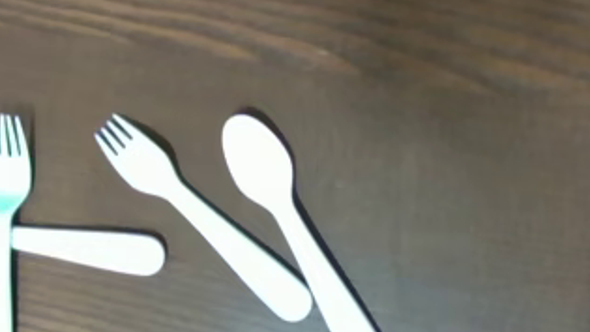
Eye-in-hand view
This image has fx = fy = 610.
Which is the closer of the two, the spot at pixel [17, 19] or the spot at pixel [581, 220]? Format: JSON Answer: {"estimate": "spot at pixel [581, 220]"}
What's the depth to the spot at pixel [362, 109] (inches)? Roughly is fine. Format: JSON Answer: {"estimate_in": 14}
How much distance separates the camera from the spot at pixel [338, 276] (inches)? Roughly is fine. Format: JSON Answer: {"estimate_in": 13}
